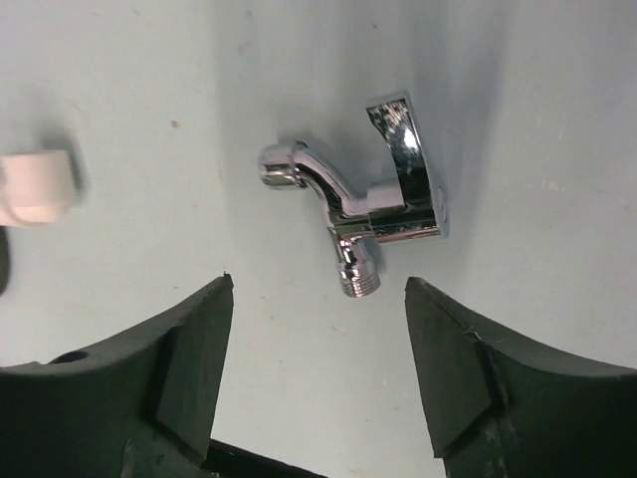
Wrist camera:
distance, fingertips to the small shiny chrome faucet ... 4.7 centimeters
